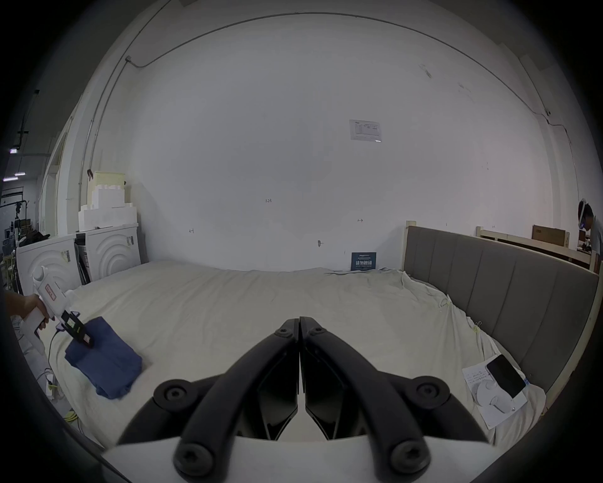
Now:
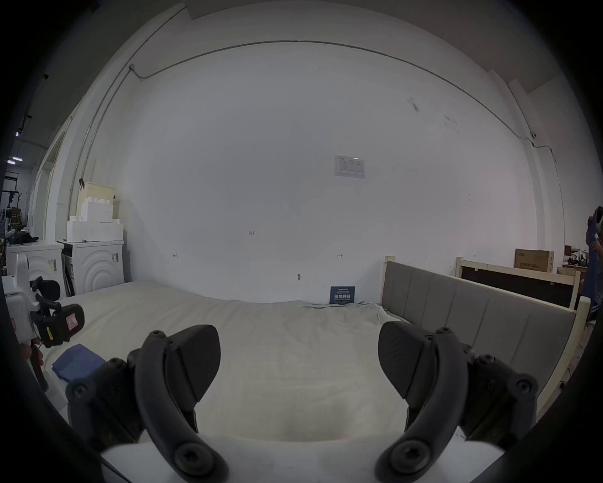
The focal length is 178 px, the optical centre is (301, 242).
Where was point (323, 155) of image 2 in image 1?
[337, 119]
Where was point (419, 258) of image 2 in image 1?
[439, 225]
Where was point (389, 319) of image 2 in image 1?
[414, 283]
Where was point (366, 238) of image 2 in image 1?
[386, 203]
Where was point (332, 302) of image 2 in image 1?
[353, 268]
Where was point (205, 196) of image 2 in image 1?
[218, 168]
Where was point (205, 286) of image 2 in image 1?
[223, 259]
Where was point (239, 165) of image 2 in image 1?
[251, 134]
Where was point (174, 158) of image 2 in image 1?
[182, 136]
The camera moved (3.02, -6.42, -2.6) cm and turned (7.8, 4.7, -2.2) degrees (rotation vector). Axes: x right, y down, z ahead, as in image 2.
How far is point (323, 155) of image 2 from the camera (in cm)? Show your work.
In image 1: (337, 119)
Lens distortion: too large to triangulate
Depth ≈ 118.7 cm
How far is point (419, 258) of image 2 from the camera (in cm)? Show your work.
In image 1: (439, 225)
Lens distortion: too large to triangulate
Depth ≈ 121.9 cm
